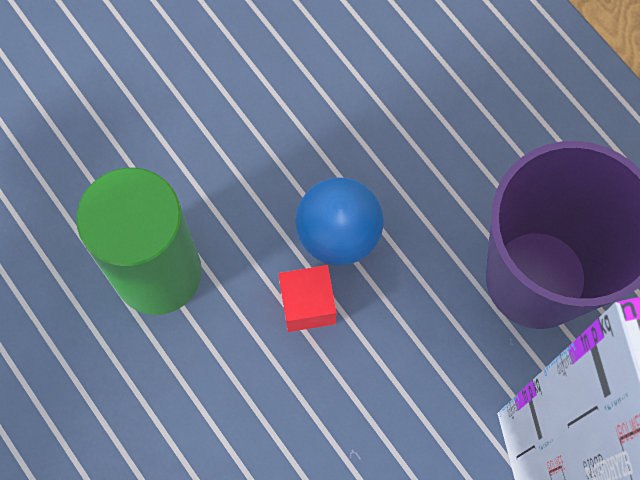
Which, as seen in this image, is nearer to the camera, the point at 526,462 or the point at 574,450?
the point at 574,450

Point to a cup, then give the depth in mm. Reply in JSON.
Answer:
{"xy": [564, 234], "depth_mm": 498}

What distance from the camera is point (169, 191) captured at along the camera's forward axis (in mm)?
427

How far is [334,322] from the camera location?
1.613 ft

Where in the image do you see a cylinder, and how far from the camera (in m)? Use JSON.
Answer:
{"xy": [140, 239], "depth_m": 0.421}

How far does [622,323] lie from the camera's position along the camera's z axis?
289 millimetres

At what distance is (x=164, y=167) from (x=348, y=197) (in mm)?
100

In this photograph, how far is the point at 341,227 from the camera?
1.542 ft

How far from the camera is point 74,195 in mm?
514

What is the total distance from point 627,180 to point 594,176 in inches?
0.64

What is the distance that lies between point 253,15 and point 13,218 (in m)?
0.155

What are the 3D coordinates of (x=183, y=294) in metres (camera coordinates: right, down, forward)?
(-0.061, 0.024, 0.484)

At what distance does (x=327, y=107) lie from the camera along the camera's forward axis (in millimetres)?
528

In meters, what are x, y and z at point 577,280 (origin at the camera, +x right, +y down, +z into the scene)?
(0.118, 0.019, 0.498)

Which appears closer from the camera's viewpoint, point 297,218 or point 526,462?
point 526,462

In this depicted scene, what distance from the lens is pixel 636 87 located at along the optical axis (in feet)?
1.744

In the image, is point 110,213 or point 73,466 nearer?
point 110,213

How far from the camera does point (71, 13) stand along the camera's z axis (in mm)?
544

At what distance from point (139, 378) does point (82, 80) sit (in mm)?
152
